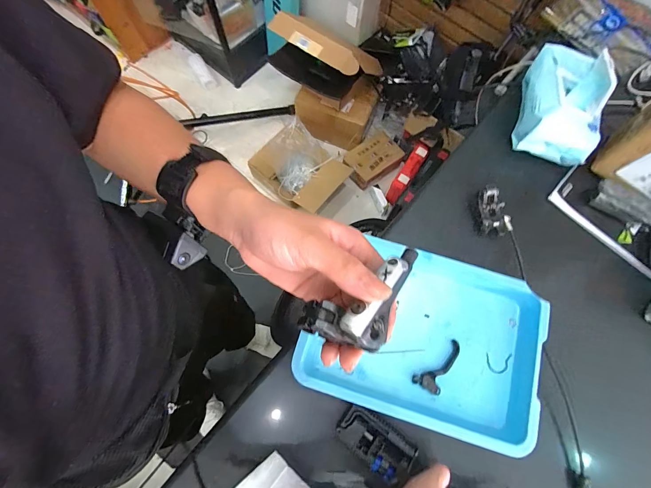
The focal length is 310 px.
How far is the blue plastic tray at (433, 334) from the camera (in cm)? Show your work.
Endpoints: (298, 337), (539, 420)
True size ~ 36.1 cm
Size in pixels = sqrt((539 - 298)**2 + (420 - 337)**2) = 255 px
Depth = focal length * true size / size in pixels = 310 * 36.1 / 255 = 43.9 cm
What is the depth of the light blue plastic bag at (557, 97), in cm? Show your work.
Endpoints: (604, 49), (569, 166)
True size ~ 20.3 cm
Size in pixels = sqrt((604 - 569)**2 + (166 - 49)**2) = 122 px
Depth = focal length * true size / size in pixels = 310 * 20.3 / 122 = 51.6 cm
